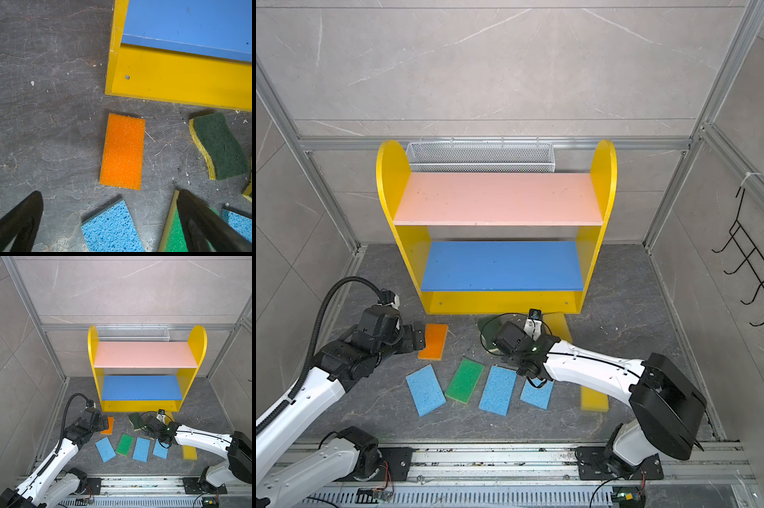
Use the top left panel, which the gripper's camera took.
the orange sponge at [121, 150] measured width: 6.8 cm.
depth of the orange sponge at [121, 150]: 24.2 cm.
